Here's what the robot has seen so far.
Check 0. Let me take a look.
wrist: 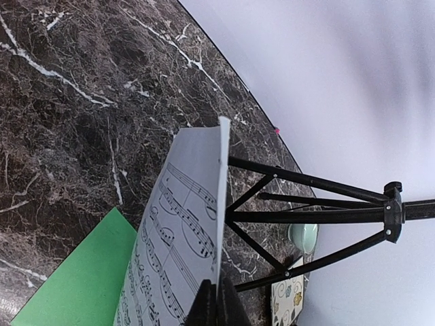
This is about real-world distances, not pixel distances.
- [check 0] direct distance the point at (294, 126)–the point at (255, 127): 5.8 inches.
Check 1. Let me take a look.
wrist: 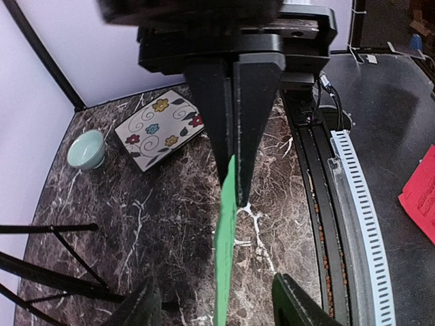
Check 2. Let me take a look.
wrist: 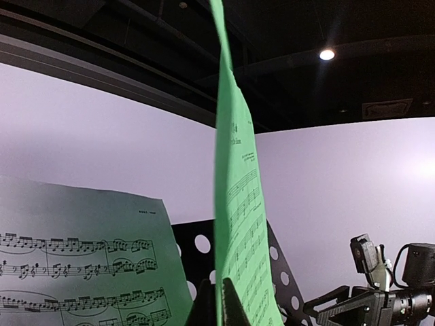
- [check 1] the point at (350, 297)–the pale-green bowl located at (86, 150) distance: 26.7 inches.
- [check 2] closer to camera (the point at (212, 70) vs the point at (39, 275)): The point at (39, 275).
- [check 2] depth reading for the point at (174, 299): 7.1 inches.
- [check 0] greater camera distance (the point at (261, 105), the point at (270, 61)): The point at (261, 105).
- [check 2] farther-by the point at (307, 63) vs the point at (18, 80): 81.5 inches.
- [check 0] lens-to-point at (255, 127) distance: 21.6 inches.
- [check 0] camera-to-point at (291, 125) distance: 24.5 inches.
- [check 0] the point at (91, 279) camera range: 9.3 inches.
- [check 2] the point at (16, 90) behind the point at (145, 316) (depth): 6.1 inches.
